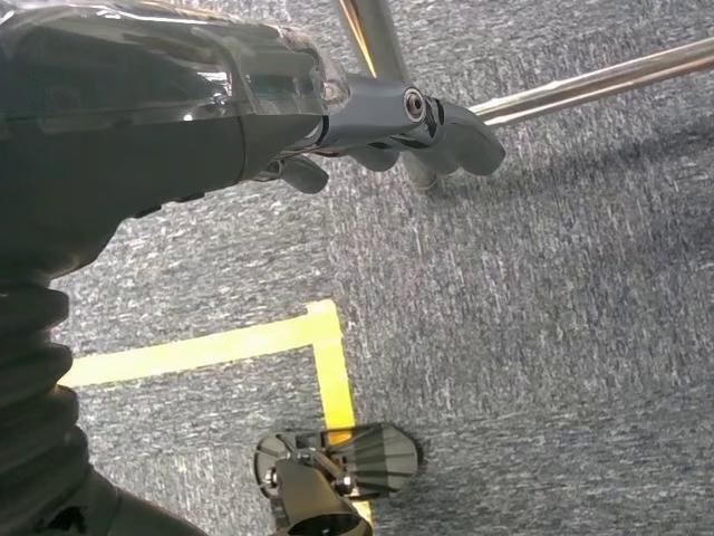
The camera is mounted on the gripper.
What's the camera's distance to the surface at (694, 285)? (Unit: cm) Approximately 50.6 centimetres.
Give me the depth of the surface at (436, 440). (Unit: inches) 21.4 inches.
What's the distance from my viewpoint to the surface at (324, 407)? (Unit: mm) Around 572 millimetres.
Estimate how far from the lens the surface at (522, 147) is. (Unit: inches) 22.0 inches.
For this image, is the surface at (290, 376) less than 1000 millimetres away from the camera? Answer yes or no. yes
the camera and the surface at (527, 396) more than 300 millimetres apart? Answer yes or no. yes
